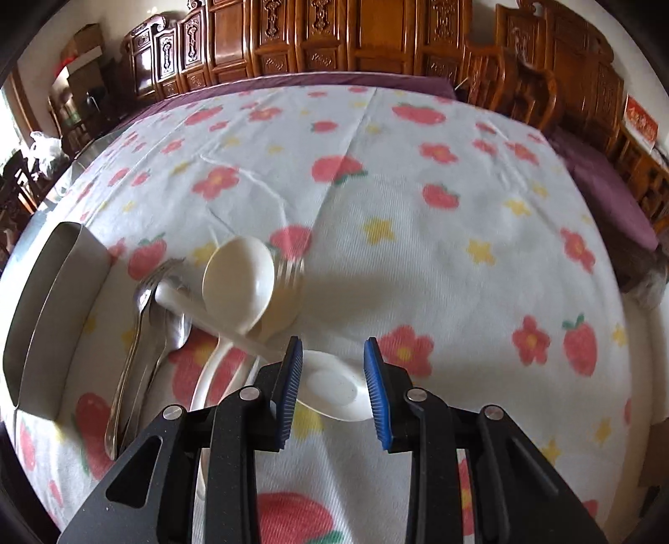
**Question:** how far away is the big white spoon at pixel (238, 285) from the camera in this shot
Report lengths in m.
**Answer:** Depth: 0.152 m.

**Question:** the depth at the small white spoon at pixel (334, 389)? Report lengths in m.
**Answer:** It's about 0.127 m away.

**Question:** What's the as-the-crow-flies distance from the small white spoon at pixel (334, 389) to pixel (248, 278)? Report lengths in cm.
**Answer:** Straight line: 8.2 cm.

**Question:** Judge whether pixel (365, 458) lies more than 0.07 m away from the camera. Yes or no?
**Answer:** Yes

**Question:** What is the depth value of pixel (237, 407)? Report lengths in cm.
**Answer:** Somewhere near 6.7 cm.

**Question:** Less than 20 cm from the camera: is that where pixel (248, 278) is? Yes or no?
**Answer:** Yes

